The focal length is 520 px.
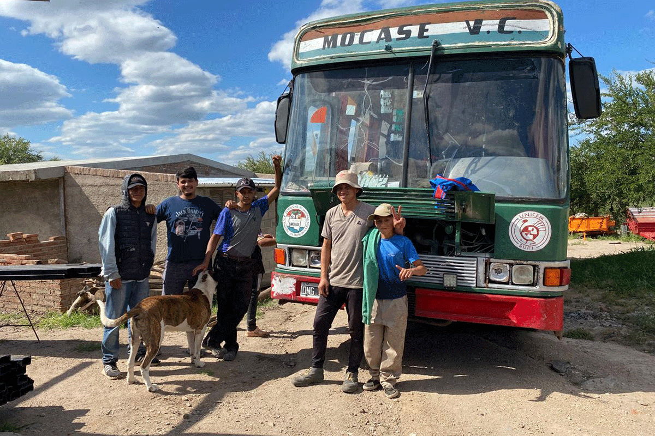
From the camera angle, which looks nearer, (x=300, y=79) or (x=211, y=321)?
(x=300, y=79)

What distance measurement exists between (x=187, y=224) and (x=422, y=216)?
2.33 m

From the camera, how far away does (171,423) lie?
3.96m

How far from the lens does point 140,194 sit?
4949 millimetres

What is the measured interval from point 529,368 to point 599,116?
2560mm

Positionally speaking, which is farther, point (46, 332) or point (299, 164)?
point (46, 332)

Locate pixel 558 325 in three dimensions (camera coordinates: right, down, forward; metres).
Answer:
(1.95, 0.91, 4.40)

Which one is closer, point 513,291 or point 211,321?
point 513,291

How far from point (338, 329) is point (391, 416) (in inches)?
108

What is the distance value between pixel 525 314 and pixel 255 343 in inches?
128

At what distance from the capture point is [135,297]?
5070 mm

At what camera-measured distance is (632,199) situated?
50.2 feet

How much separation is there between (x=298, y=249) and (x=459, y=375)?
197cm

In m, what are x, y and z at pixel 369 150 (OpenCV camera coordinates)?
(0.41, -0.66, 5.11)

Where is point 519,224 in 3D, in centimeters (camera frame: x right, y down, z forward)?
(162, 6, 440)

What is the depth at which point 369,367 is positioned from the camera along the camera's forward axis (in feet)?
15.2

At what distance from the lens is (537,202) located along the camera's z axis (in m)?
4.37

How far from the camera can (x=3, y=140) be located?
40719mm

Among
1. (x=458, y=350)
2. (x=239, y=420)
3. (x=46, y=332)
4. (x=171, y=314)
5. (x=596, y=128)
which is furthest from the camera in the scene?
(x=596, y=128)

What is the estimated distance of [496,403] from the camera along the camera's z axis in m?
4.28

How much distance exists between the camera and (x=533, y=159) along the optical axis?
4500 mm

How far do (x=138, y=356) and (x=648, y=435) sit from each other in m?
4.58

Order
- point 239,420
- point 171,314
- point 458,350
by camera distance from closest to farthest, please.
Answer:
point 239,420
point 171,314
point 458,350
